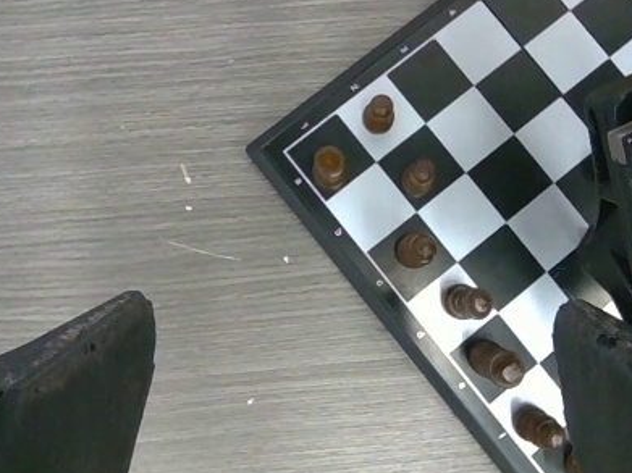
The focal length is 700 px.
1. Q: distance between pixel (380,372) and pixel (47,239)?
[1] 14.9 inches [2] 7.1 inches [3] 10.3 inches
2
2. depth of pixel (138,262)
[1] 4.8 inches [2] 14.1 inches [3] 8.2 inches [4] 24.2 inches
2
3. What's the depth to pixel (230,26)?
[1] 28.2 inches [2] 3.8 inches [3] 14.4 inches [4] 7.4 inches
3
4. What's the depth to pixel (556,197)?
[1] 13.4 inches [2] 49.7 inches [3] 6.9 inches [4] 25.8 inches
1
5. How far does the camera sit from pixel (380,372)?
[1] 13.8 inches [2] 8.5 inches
1
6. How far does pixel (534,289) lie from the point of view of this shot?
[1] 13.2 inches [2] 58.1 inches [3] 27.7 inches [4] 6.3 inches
1
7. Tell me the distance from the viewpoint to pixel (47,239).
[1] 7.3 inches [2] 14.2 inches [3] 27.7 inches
2
